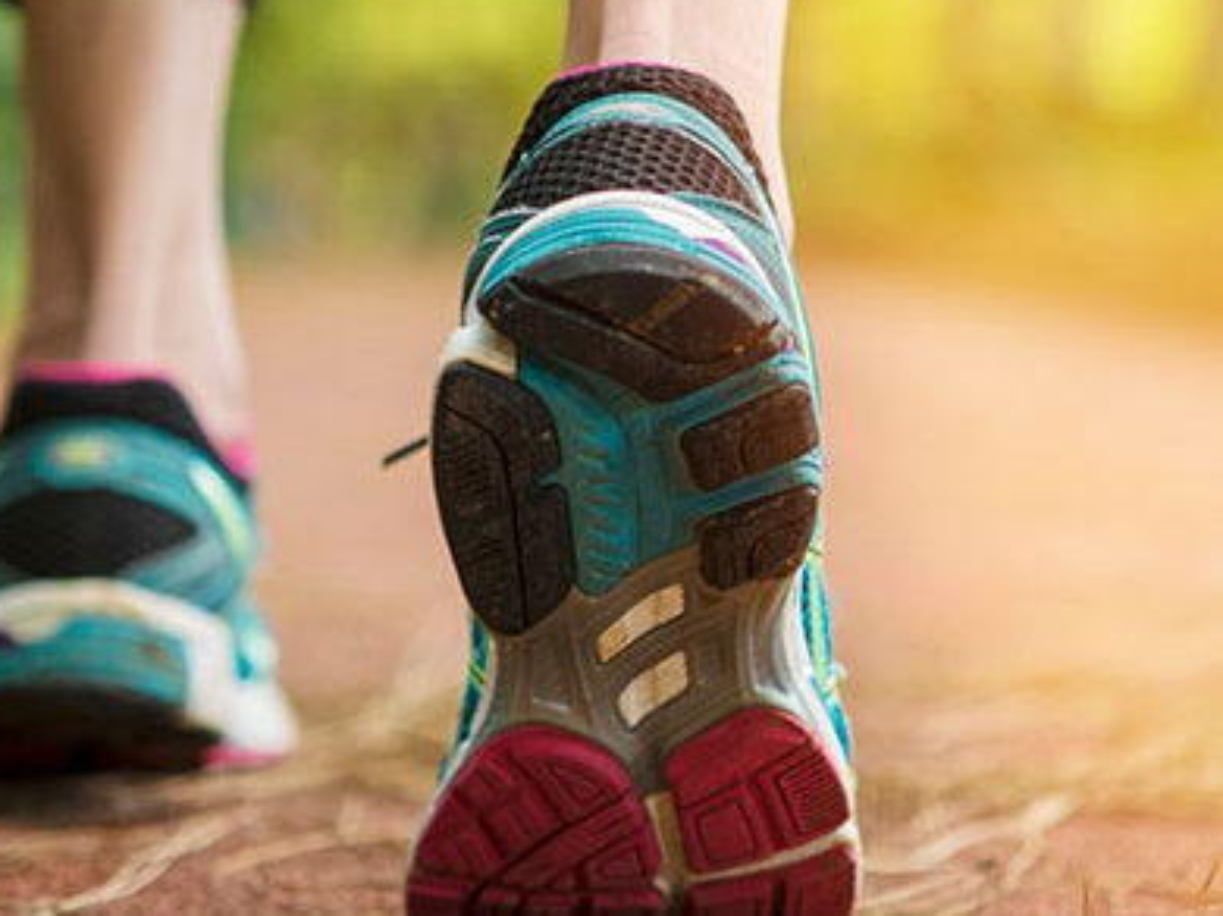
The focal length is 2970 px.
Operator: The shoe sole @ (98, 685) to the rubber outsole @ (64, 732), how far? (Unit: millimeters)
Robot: ~18 millimeters
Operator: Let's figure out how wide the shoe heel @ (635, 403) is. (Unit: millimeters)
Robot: ~72 millimeters
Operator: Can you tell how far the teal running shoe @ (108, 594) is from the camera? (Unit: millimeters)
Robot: ~776 millimeters
